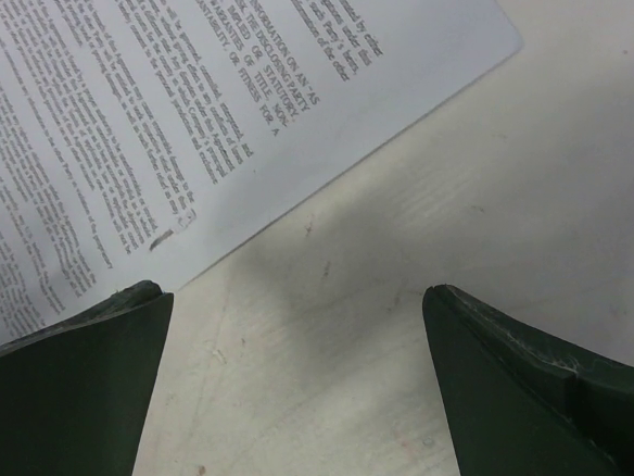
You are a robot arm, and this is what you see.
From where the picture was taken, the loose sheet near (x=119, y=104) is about 19.5 cm away.
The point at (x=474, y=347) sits 10.9 cm from the camera.
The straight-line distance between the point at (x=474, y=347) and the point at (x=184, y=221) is 12.2 cm.
